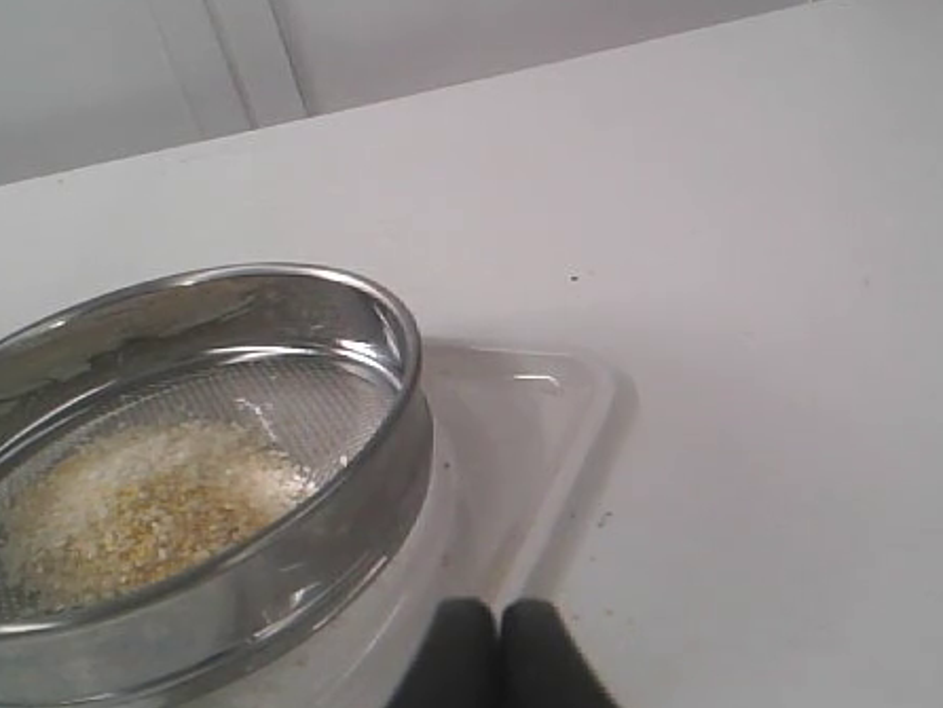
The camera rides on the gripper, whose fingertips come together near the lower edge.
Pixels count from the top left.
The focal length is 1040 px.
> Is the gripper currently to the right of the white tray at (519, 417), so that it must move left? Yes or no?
No
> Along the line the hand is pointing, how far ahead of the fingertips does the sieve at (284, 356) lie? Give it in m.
0.334 m in the pointing direction.
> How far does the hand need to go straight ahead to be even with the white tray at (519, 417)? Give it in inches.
The white tray at (519, 417) is 11.3 in ahead.
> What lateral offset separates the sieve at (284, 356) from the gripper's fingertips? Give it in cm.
8.2 cm left, more or less.
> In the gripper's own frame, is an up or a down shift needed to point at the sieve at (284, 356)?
It's down in the gripper's frame.
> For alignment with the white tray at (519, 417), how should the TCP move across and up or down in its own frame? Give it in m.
You'd move 0.019 m right and 0.077 m down.
